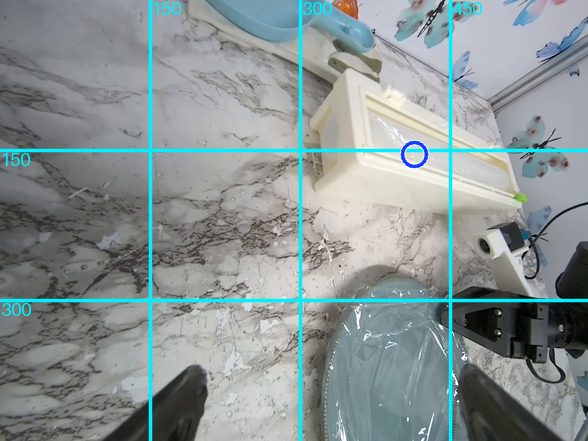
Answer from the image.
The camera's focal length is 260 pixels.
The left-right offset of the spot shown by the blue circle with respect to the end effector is 9 centimeters to the right.
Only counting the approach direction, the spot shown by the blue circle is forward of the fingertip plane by 21 centimeters.
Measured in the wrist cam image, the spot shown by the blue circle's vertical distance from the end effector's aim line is 3 centimeters up.
